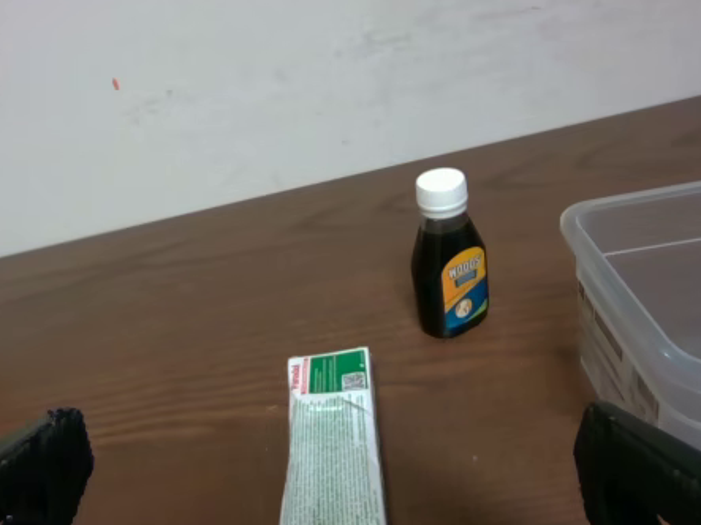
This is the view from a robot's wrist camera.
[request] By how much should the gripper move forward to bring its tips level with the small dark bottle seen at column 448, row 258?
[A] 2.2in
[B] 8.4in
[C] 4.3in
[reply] [B]
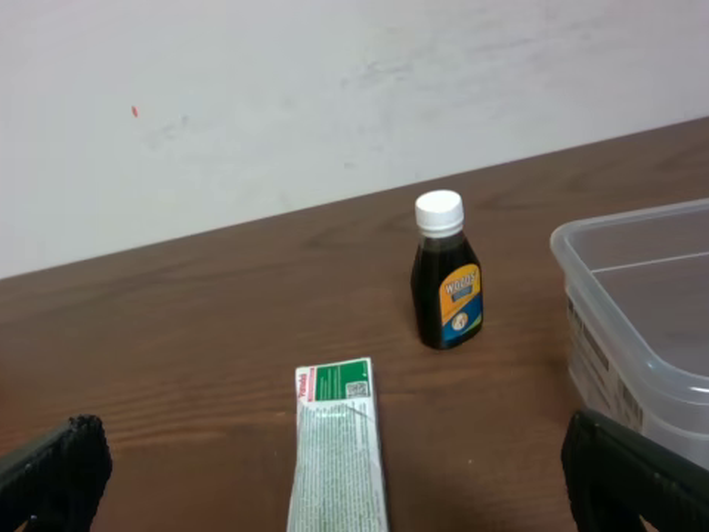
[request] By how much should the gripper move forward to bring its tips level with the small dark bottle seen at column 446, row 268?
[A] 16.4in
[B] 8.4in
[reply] [B]
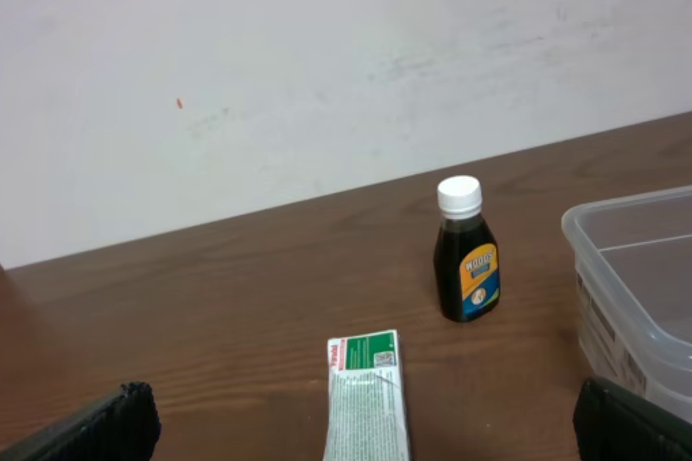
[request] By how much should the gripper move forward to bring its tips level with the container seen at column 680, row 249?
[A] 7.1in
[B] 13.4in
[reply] [A]
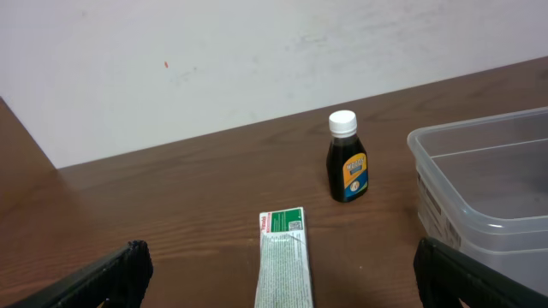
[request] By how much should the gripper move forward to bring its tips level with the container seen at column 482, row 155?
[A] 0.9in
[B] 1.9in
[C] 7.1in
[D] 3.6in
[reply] [C]
